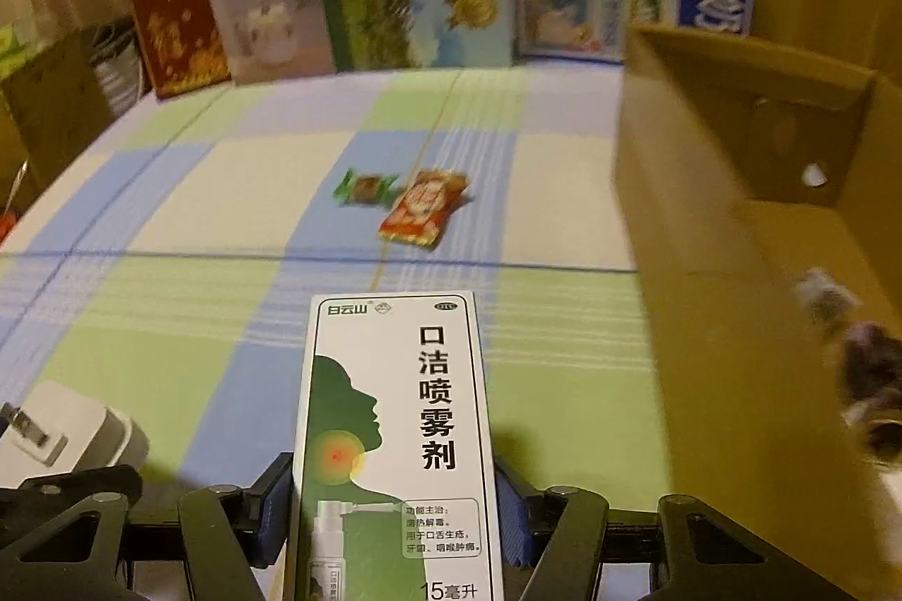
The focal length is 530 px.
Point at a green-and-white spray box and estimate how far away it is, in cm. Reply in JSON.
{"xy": [397, 452], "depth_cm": 12.7}
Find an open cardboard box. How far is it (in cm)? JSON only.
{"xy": [747, 247], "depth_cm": 13.1}
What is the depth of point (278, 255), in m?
0.348
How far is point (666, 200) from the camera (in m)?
0.216
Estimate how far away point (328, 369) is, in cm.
14.3
